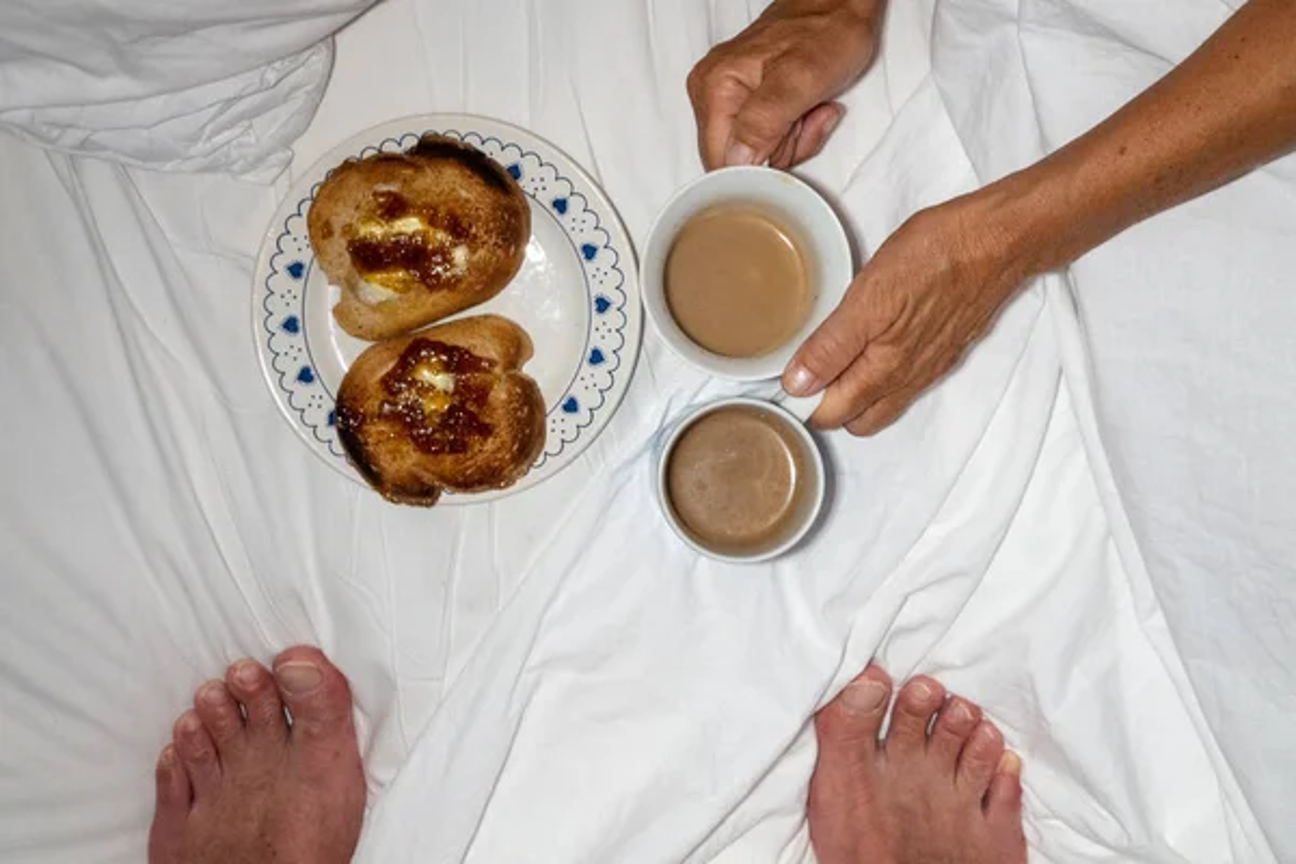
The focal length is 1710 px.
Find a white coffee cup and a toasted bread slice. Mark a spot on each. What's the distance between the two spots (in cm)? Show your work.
White coffee cup: at (793, 219), depth: about 85.2 cm
Toasted bread slice: at (417, 236), depth: about 88.0 cm
Gap in the image plane: about 19.1 cm
Depth gap = 88.0 - 85.2 = 2.8 cm
Total distance = sqrt(gap in the image plane^2 + depth gap^2) = sqrt(19.1^2 + 2.8^2) = 19.3 cm
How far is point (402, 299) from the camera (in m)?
0.887
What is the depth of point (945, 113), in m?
0.927
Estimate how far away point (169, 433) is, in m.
0.946
